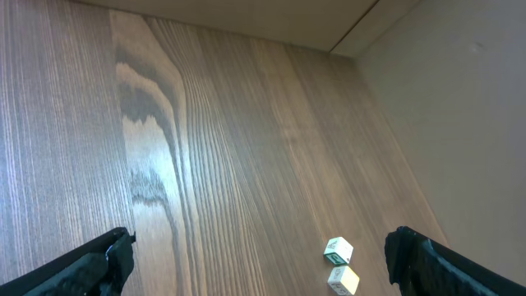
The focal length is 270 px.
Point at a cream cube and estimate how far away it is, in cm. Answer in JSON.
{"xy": [339, 250], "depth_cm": 41.4}
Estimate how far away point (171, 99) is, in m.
0.426
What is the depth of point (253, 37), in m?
0.612
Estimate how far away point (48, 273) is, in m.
0.062
